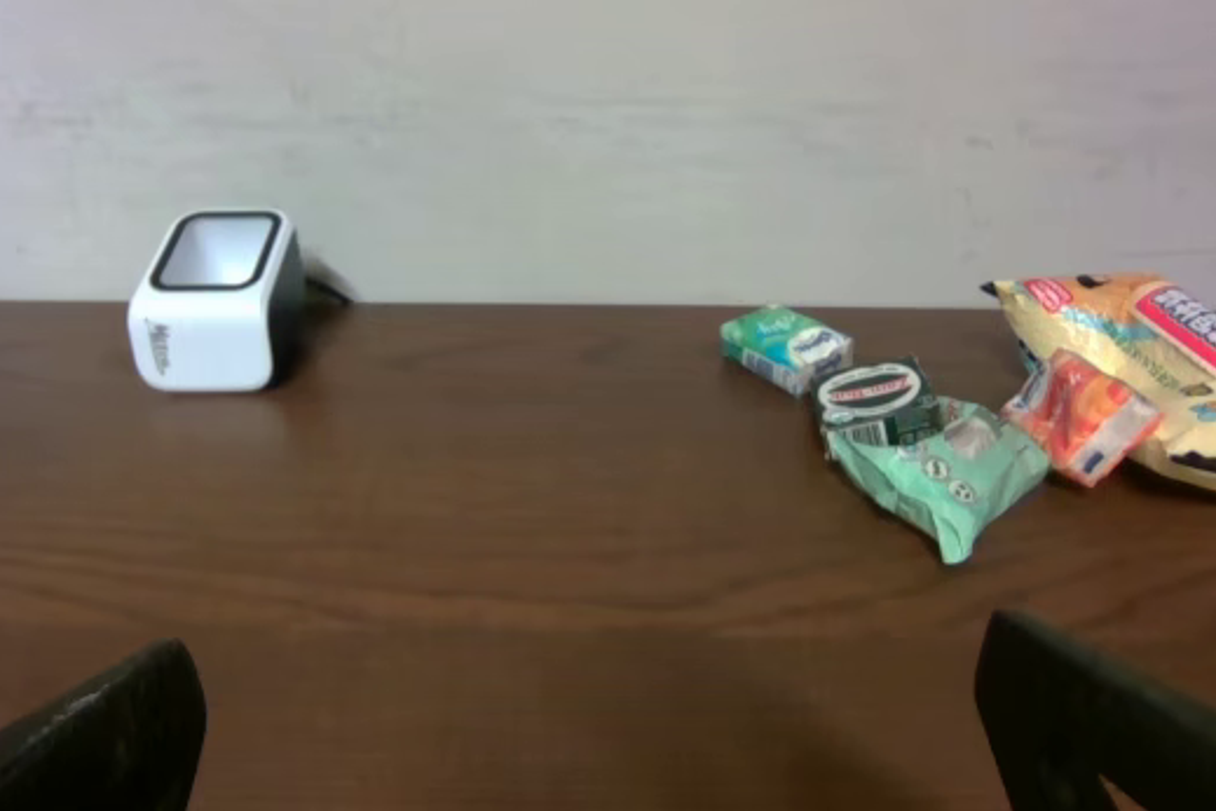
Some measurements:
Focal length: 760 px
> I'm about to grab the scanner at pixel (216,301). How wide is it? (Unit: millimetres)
Roughly 108 mm.
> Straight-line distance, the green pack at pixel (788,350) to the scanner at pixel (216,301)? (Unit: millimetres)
Roughly 362 mm.
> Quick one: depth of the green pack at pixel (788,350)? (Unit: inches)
Roughly 19.8 in.
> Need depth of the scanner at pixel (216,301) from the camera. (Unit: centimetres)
Roughly 45.8 cm.
